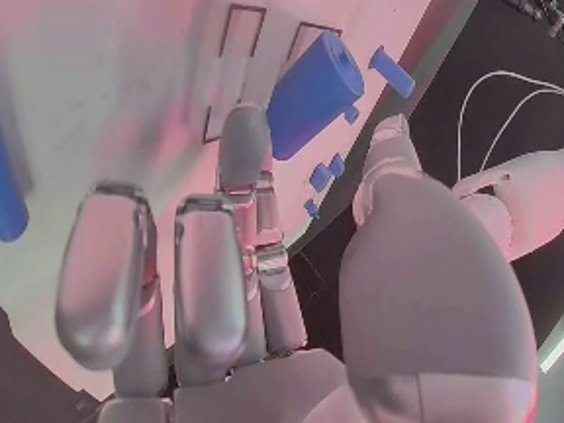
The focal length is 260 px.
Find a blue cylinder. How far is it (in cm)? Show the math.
Pixel: (324, 83)
Edges: (285, 76), (330, 122)
Size in pixels = sqrt((330 - 285)^2 + (122 - 76)^2) = 64 px
True size: about 2.9 cm
Depth = focal length * true size / size in pixels = 260 * 2.9 / 64 = 11.8 cm
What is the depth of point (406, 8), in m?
0.22
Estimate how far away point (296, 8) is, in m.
0.12
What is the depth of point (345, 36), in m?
0.17
